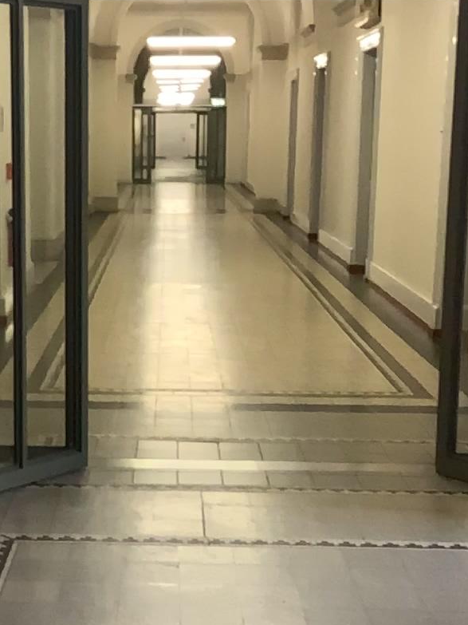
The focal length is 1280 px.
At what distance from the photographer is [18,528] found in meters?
4.77

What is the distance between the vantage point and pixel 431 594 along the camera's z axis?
428 centimetres

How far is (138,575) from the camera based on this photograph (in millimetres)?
4339

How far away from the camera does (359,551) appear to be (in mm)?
4654
